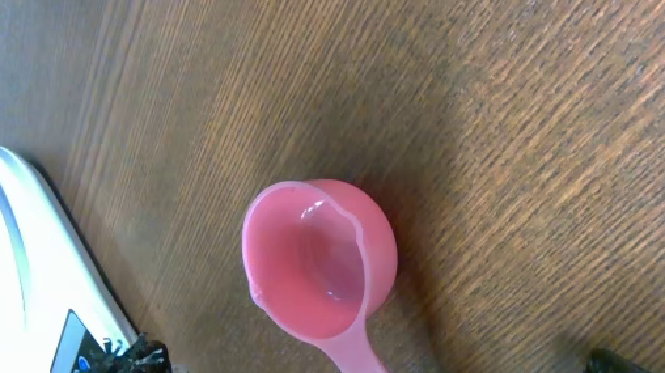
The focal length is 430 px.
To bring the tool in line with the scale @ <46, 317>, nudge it left.
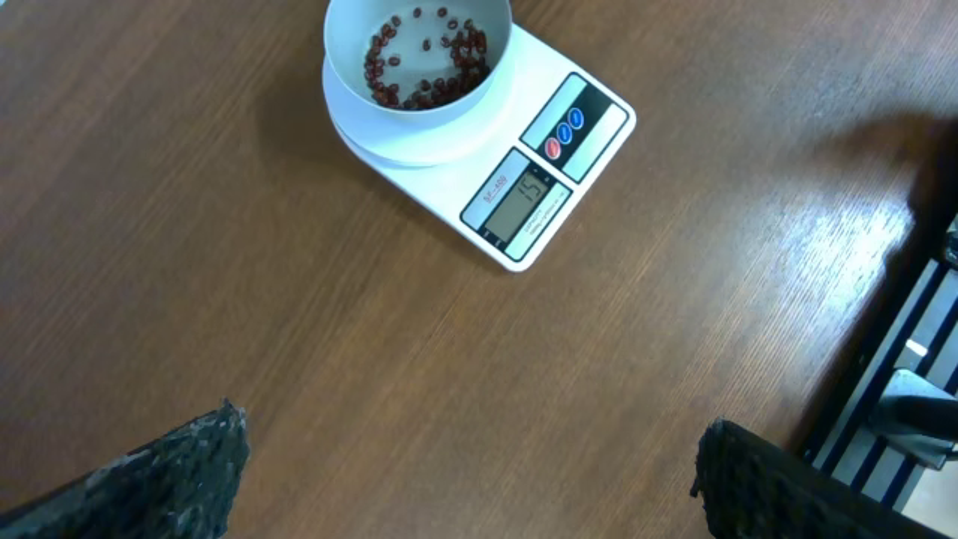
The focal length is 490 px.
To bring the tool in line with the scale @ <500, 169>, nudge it right.
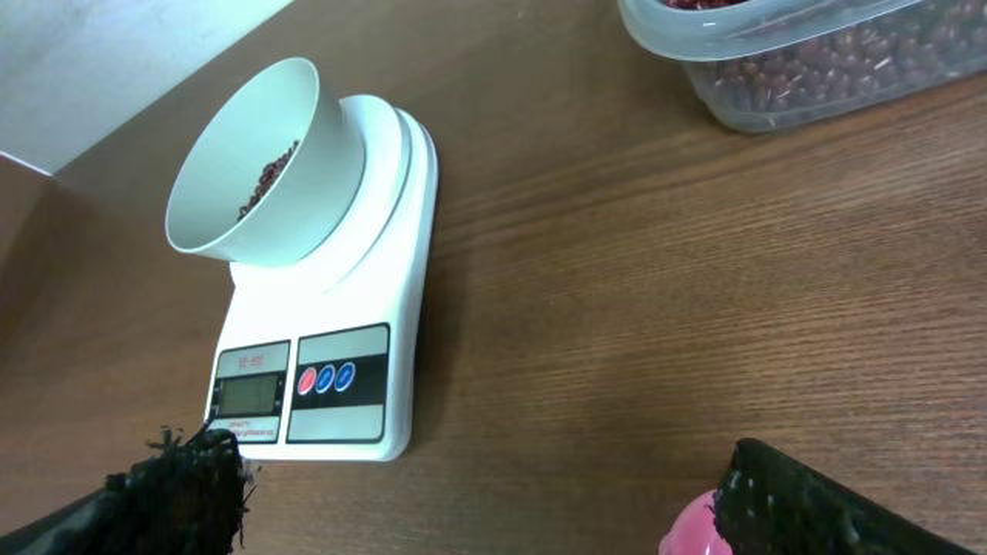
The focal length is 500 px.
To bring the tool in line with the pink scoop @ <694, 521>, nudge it right.
